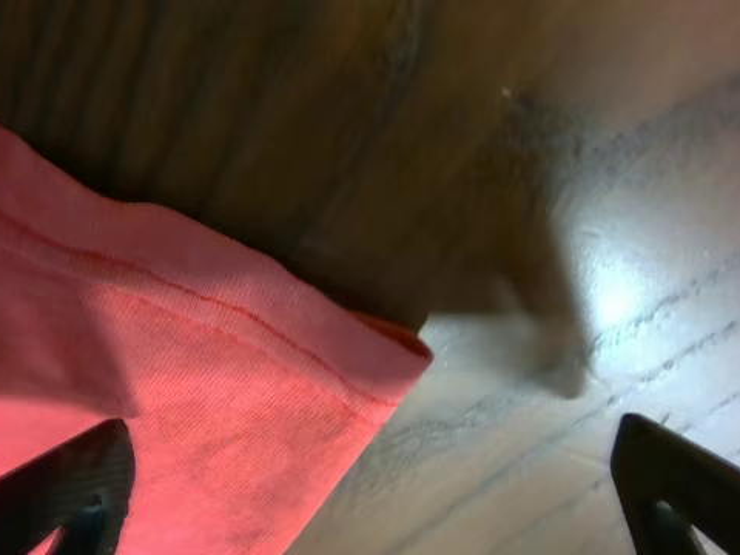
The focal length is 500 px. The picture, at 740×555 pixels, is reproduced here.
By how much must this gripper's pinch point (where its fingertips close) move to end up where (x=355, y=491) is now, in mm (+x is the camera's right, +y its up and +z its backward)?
(-3, -16, -23)

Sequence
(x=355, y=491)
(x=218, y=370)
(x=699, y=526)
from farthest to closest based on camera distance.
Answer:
(x=355, y=491)
(x=218, y=370)
(x=699, y=526)

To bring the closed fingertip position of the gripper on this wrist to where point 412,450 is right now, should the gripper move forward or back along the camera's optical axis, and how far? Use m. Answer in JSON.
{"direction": "forward", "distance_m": 0.017}

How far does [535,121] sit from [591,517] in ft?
0.32

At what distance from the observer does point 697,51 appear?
0.07 meters

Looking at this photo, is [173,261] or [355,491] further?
[355,491]

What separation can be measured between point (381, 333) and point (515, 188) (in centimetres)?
3.4

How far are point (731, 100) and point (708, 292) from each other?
0.04 metres

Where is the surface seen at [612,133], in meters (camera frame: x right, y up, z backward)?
(0.039, 0.023, -0.080)

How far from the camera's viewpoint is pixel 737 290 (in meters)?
0.09

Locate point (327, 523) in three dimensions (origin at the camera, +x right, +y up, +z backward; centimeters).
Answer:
(-1.0, -6.1, -12.3)

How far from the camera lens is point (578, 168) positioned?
0.272ft

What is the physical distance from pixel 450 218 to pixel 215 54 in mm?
46

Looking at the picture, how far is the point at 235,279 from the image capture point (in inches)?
3.42

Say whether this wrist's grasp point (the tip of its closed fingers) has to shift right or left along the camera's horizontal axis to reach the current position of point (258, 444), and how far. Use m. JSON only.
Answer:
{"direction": "left", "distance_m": 0.024}

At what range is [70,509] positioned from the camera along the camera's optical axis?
0.08 m

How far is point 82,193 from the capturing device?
0.08m

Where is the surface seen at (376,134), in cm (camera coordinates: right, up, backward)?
(0.1, 2.3, -8.1)

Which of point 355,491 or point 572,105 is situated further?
point 355,491

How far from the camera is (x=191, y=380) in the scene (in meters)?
0.10

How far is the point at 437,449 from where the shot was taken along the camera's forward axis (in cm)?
11.2

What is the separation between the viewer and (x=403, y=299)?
0.10m

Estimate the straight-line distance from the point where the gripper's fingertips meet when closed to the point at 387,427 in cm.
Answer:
1.5

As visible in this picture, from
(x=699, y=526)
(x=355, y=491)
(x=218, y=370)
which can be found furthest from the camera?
(x=355, y=491)

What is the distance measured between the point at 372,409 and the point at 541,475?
0.160 ft

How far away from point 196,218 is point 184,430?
4.8 cm
